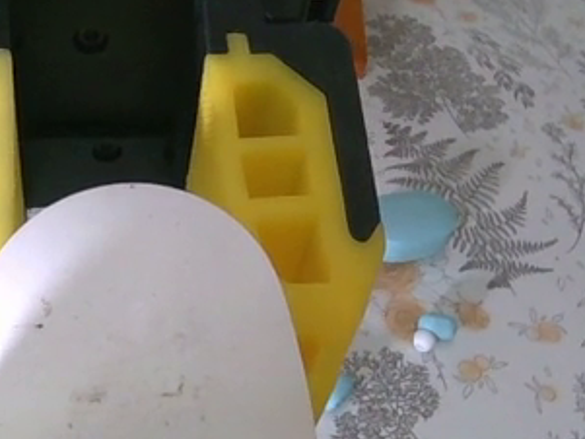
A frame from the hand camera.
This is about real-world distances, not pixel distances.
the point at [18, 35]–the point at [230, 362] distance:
8.4 centimeters
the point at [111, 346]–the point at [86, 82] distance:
8.0 centimeters
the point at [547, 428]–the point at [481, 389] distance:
3.7 centimeters
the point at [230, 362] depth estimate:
8.8 centimeters
